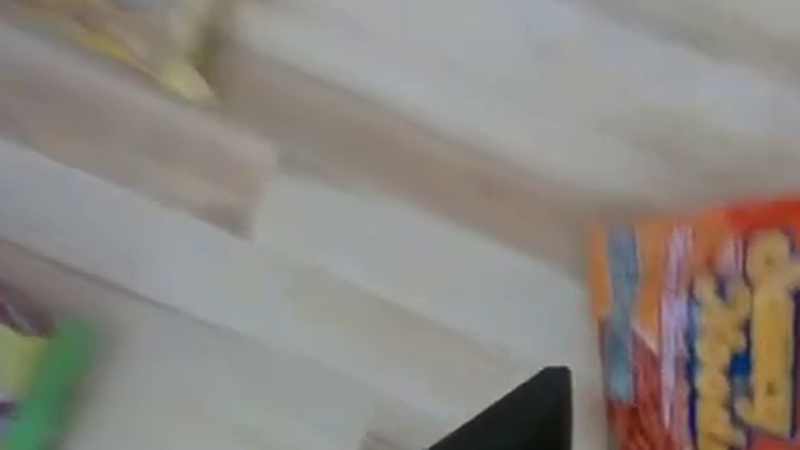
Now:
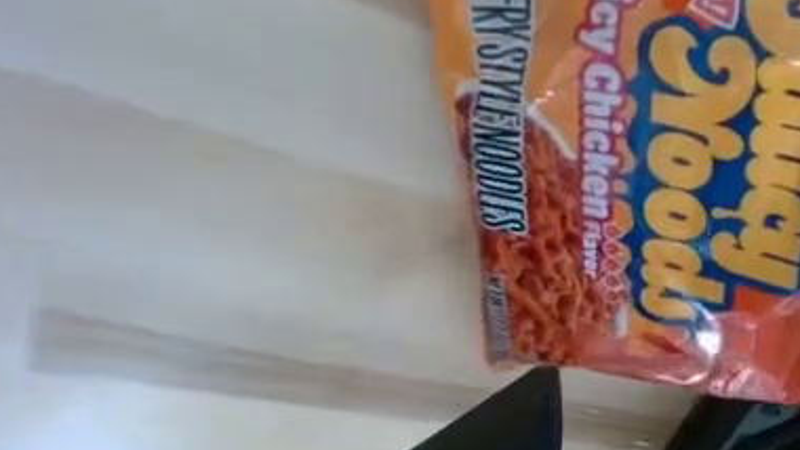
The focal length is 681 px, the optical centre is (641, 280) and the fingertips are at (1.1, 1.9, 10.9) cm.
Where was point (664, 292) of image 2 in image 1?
[710, 438]
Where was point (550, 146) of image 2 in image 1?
[644, 345]
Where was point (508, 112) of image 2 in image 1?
[624, 326]
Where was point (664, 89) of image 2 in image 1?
[702, 309]
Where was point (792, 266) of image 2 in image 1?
[786, 419]
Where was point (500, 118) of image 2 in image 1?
[620, 330]
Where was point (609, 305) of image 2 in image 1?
out of view
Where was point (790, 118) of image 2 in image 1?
[773, 324]
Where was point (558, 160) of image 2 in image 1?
[649, 353]
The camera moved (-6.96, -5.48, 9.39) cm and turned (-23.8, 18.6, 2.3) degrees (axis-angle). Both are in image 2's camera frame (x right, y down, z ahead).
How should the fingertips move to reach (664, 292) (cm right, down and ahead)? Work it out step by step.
Same point in image 1: (710, 438)
Lens distortion: small
Corrected for the turn = (710, 438) rotated by (23.8, -18.6, -2.3) degrees = (484, 150)
Disparity in x = 484 − 664 = -180 px
Pixels from centre = 484 − 641 = -157 px
Depth = (focal length × move right − pixels from centre × move ahead) / disparity = (681 × (-6.96) − (-157) × 9.39) / (-180) = (-4739.76 − (-1474.23)) / (-180) = -3265.53 / (-180) = 18.1 cm
Right of the camera = (x − centre x) × depth / focal length = (664 − 641) × 18.1 / 681 = 0.6 cm
Down from the camera = (y − centre y) × depth / focal length = (292 − 280) × 18.1 / 681 = 0.3 cm
Offset = (right, down, depth) − fingertips = (0.6, 0.3, 18.1) − (1.1, 1.9, 10.9) = (-0.5, -1.6, 7.2) cm
If I closed now, would that point be between the fingertips? no
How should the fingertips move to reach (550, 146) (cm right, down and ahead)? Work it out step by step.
Same point in image 1: (644, 345)
Lens distortion: small
Corrected for the turn = (644, 345) rotated by (23.8, -18.6, -2.3) degrees = (403, 52)
Disparity in x = 403 − 550 = -147 px
Pixels from centre = 403 − 641 = -238 px
Depth = (focal length × move right − pixels from centre × move ahead) / disparity = (681 × (-6.96) − (-238) × 9.39) / (-147) = (-4739.76 − (-2234.82)) / (-147) = -2504.94 / (-147) = 17.0 cm
Right of the camera = (x − centre x) × depth / focal length = (550 − 641) × 17.0 / 681 = -2.3 cm
Down from the camera = (y − centre y) × depth / focal length = (146 − 280) × 17.0 / 681 = -3.3 cm
Offset = (right, down, depth) − fingertips = (-2.3, -3.3, 17.0) − (1.1, 1.9, 10.9) = (-3.4, -5.2, 6.1) cm
If I closed now, would that point be between the fingertips? no
